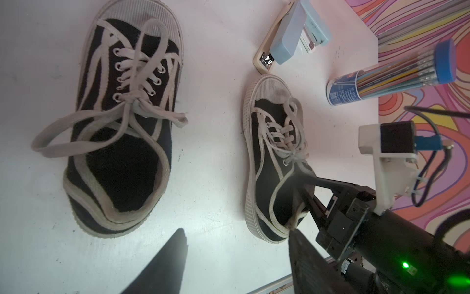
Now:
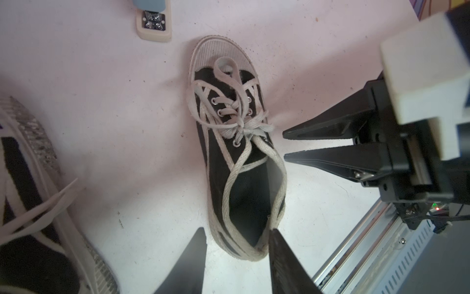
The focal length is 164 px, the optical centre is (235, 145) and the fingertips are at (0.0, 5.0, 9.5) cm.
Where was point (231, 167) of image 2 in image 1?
[281, 178]
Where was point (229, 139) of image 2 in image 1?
[280, 157]
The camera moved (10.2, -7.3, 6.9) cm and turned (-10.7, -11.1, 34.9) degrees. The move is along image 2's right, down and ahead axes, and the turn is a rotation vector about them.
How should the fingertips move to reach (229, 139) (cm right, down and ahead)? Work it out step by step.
Match in image 1: (280, 157)
Lens distortion: small
Without the rotation = (280, 157) rotated by (10.7, 11.1, -34.9) degrees = (305, 87)
Parallax in x = 305 - 229 = 76 px
Pixels from centre = 305 - 235 = 70 px
Depth = (focal length · move right - pixels from centre · move ahead) / parallax = (164 · 10.2 - 70 · 6.9) / 76 = (1672.8 - 483) / 76 = 1189.8 / 76 = 15.7 cm
Right of the camera = (x - centre x) · depth / focal length = (229 - 235) · 15.7 / 164 = -0.6 cm
Down from the camera = (y - centre y) · depth / focal length = (139 - 145) · 15.7 / 164 = -0.6 cm
From the fingertips = (right, down, depth) - fingertips = (-0.6, -0.6, 15.7) - (0.0, 5.0, 9.5) = (-0.6, -5.6, 6.2) cm
Between the fingers? no
